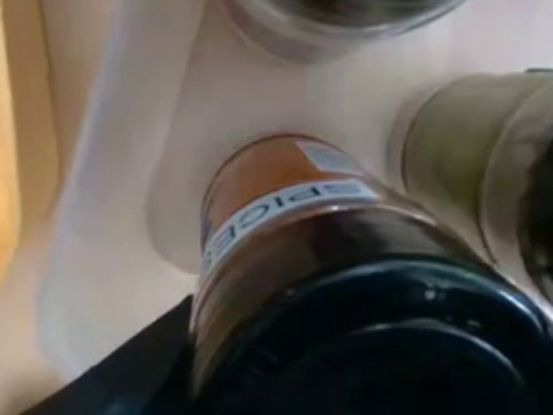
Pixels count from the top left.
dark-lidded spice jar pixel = [366, 392]
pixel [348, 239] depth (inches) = 3
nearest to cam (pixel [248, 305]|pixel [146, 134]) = pixel [248, 305]
